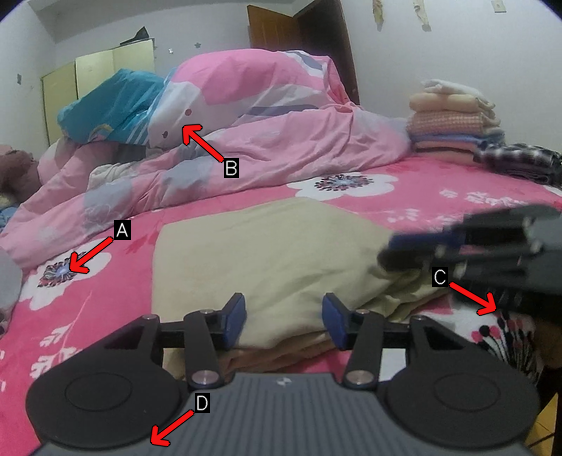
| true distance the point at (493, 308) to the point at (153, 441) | 15.2 cm. |
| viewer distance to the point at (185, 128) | 68.2 cm. |
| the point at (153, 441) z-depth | 3.6 cm. |
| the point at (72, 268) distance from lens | 36.1 cm. |
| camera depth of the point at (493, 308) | 10.2 cm. |
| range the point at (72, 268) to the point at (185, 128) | 50.6 cm. |
